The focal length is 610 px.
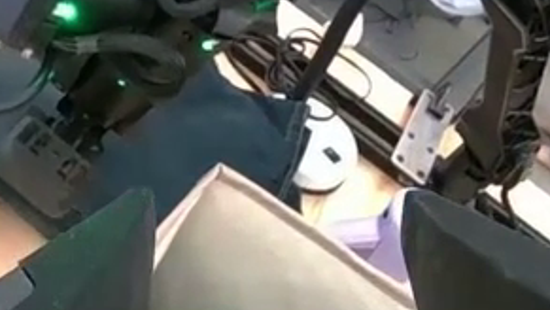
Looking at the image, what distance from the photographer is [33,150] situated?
0.345 m

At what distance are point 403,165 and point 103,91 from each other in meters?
0.481

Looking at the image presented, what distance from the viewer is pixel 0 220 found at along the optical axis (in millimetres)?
489

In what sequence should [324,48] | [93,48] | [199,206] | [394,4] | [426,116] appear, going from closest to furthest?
[93,48] < [199,206] < [324,48] < [426,116] < [394,4]

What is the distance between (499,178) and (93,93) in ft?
1.583

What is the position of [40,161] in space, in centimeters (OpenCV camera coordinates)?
(-13.6, 0.4, 34.5)

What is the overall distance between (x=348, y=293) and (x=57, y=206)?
0.183 metres

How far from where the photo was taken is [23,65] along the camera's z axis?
1.681 ft

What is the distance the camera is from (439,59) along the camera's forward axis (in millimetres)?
2636

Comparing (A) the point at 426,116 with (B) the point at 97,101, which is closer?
(B) the point at 97,101

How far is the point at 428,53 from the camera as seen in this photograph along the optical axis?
2.629m

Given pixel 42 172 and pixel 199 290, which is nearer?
pixel 42 172

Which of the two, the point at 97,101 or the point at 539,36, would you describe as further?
the point at 539,36

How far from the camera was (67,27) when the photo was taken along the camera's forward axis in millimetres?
289

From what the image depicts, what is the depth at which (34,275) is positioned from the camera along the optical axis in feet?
0.230

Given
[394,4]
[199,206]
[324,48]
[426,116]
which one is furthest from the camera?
[394,4]

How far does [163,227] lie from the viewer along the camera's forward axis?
320mm

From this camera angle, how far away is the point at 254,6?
0.322 m

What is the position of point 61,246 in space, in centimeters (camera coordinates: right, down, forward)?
(-2.8, 1.2, 7.9)

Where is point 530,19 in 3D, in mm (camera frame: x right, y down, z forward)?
(185, -99, 454)

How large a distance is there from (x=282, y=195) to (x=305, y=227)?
0.236 metres

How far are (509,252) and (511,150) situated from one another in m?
0.614

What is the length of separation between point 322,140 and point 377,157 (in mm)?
100
